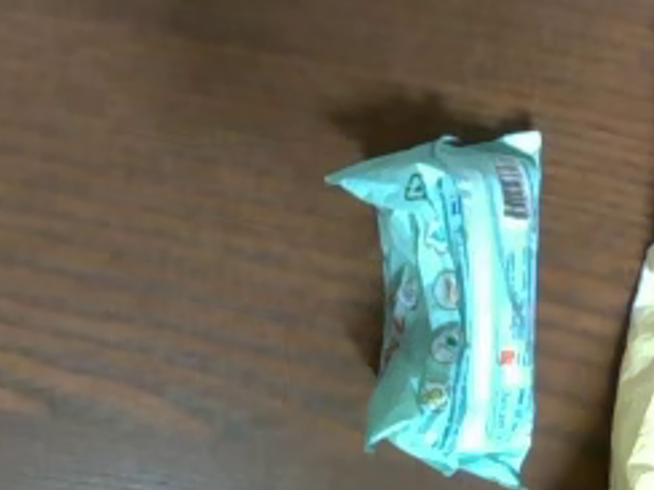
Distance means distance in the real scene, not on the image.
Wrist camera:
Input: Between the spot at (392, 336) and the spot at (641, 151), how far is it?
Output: roughly 12.3 centimetres
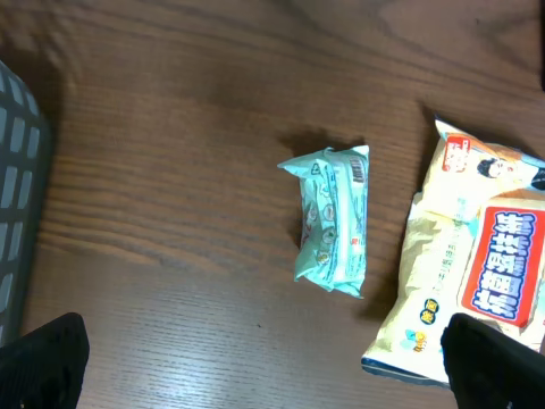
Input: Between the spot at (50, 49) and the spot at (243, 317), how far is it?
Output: roughly 28.5 centimetres
